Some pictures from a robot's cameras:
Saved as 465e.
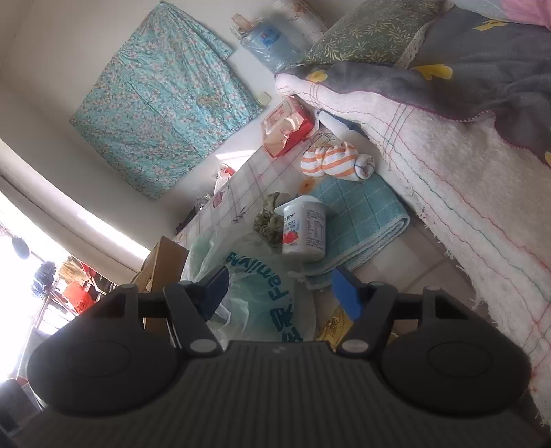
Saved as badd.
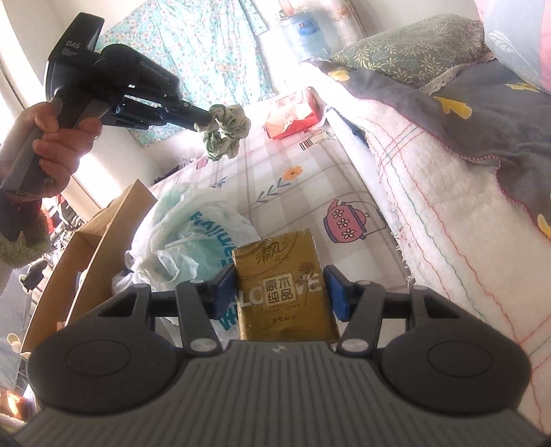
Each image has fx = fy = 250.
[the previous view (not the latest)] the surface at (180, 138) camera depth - 74.4in
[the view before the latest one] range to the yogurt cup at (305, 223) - 11.6in
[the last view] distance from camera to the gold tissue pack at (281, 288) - 4.5in
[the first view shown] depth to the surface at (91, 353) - 1.7in
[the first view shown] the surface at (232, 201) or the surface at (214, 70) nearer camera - the surface at (232, 201)
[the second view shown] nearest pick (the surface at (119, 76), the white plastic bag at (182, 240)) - the surface at (119, 76)
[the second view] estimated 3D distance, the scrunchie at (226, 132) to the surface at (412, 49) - 15.3in
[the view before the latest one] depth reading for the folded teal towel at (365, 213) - 11.1in
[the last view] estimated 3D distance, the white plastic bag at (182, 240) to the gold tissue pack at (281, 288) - 7.2in
